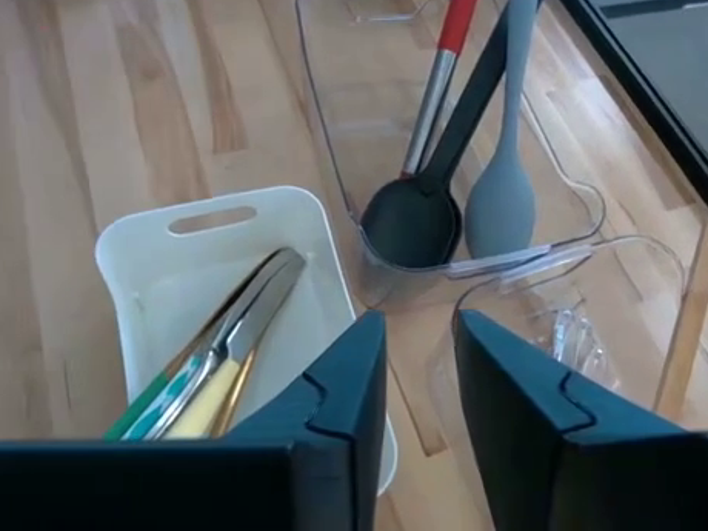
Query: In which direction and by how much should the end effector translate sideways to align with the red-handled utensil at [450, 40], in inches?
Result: 1.7 in to the right
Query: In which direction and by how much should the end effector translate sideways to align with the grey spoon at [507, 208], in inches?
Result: 3.4 in to the right
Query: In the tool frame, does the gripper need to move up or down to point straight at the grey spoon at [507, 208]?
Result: down
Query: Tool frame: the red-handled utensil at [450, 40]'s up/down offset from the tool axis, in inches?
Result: 2.8 in up
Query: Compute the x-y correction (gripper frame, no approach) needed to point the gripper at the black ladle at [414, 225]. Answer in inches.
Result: 0.5 in to the right / 2.4 in down
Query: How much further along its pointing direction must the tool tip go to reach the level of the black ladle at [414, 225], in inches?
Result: ~10.5 in
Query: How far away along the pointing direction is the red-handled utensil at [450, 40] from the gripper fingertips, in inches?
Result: ~13.3 in
